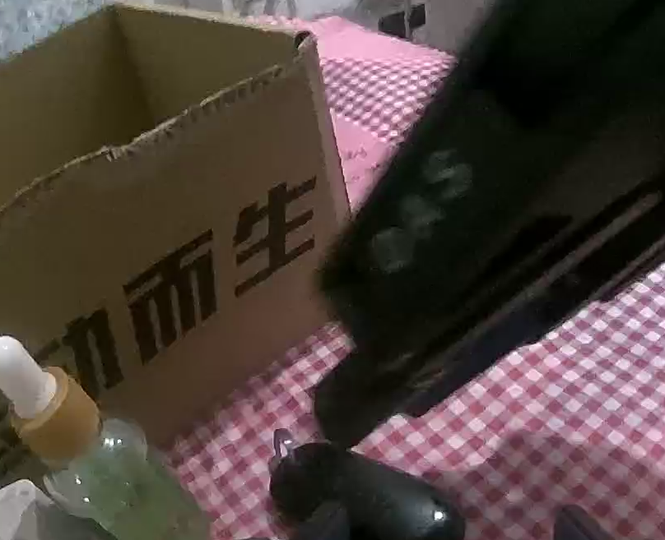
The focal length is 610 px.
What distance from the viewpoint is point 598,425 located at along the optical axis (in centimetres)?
18.6

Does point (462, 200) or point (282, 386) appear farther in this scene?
point (282, 386)

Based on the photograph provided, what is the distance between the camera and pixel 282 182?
185 millimetres

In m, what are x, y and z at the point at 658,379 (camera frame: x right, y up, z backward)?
(0.115, -0.037, -0.193)

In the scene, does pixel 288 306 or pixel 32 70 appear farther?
pixel 32 70

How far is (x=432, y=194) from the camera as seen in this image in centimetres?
7.9

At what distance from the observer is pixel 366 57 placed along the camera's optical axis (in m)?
0.447

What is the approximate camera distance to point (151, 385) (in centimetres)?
18.9

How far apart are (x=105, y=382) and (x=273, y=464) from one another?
2.54 inches

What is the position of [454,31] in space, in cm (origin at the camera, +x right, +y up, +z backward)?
(15.4, 33.3, -79.0)

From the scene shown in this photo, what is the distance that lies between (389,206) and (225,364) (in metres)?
0.136

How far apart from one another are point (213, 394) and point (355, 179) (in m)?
0.157

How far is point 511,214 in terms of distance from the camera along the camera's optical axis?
7.1 cm

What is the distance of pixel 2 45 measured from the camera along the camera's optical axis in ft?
5.017

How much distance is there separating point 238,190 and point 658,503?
160mm

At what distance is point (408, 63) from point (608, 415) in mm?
314

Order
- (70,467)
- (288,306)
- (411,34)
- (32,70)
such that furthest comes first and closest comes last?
(411,34)
(32,70)
(288,306)
(70,467)

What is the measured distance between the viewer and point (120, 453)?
0.147 m

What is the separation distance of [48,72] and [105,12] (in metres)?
0.046

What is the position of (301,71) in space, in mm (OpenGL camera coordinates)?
(-11, 58, -173)

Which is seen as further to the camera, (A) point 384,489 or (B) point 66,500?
(A) point 384,489

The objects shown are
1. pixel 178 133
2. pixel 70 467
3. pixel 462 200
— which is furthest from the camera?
pixel 178 133

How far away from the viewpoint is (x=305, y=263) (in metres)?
0.208
